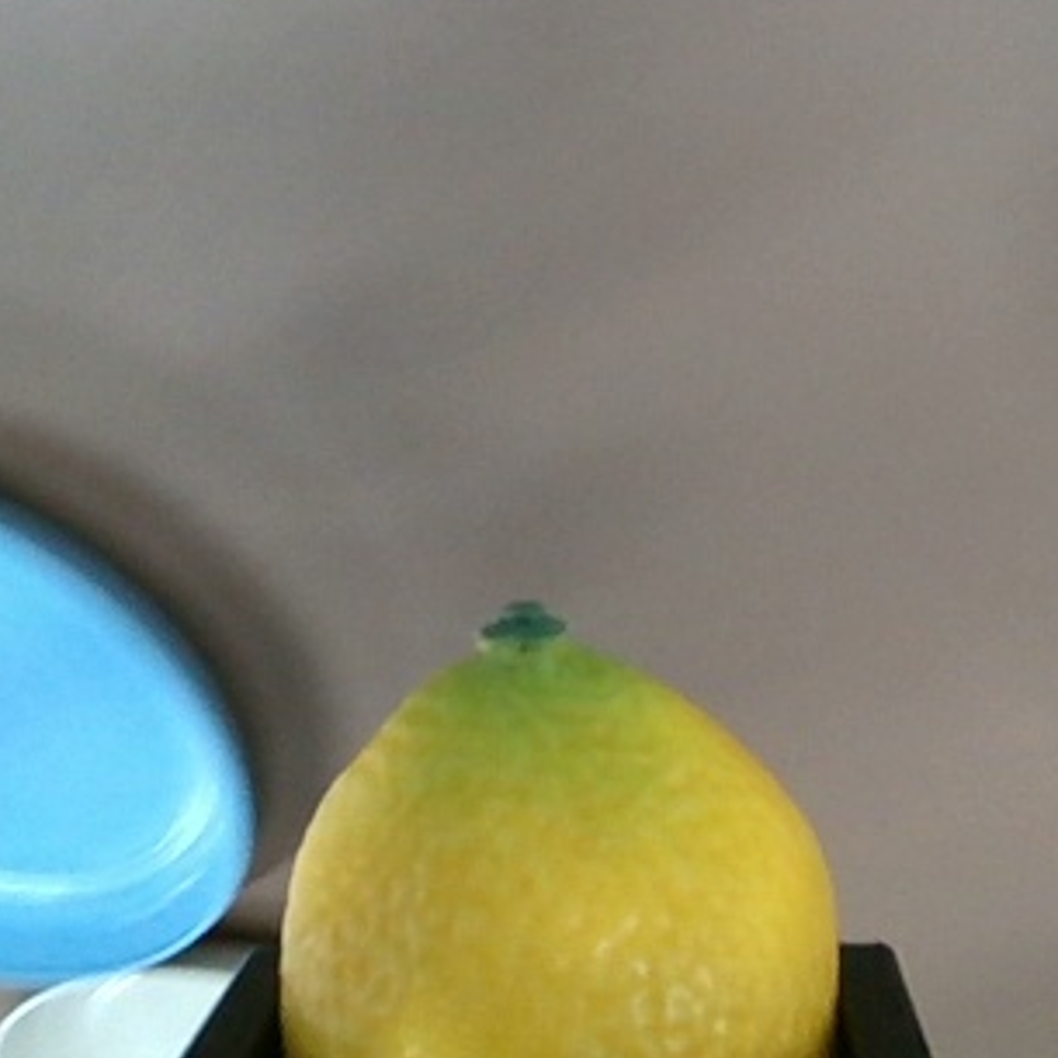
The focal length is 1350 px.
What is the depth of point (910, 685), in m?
0.35
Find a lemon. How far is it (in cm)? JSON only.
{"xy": [563, 910], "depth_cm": 12.7}
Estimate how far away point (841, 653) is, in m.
0.35
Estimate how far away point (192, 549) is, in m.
0.35
